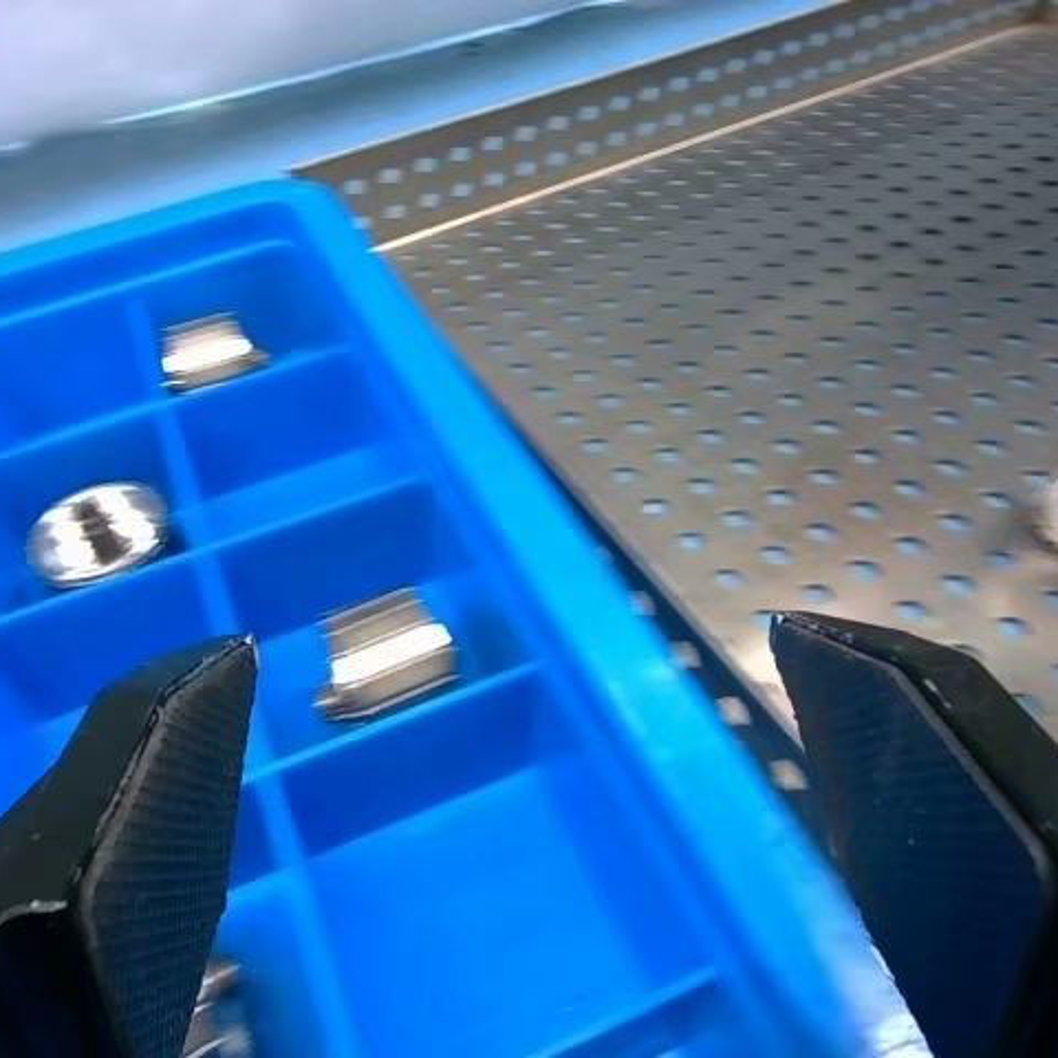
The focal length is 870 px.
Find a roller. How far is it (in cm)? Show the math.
Pixel: (384, 653)
Endpoints: (328, 674), (446, 630)
Span in pixels = √((446 - 328)² + (674 - 630)²) = 126 px
Real span ≈ 2.3 cm
Distance from the camera = focal length · real span / span in pixels = 870 · 2.3 / 126 = 15.9 cm
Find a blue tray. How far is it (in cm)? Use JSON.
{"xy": [499, 554], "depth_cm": 15.8}
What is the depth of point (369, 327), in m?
0.202
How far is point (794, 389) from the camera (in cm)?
27.0
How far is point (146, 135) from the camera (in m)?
0.490
